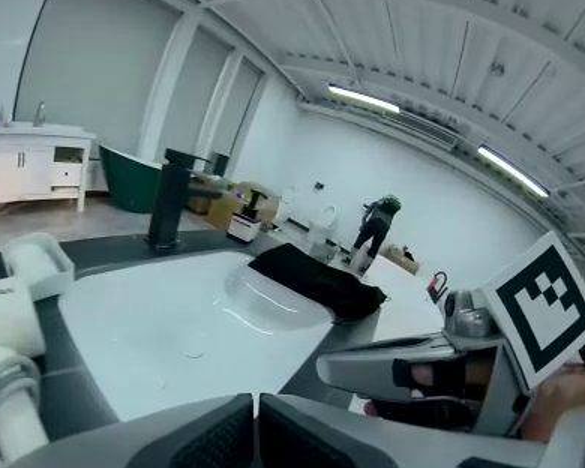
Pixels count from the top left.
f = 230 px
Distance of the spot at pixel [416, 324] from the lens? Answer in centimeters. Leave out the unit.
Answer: 155.8
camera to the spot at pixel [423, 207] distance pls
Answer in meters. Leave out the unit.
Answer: 4.193
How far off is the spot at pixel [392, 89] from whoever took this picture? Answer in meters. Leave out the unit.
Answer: 3.005
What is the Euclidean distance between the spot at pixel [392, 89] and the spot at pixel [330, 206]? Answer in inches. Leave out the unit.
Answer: 96.4
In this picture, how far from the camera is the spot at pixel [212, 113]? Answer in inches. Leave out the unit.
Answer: 131.5
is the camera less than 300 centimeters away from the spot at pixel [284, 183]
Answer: No
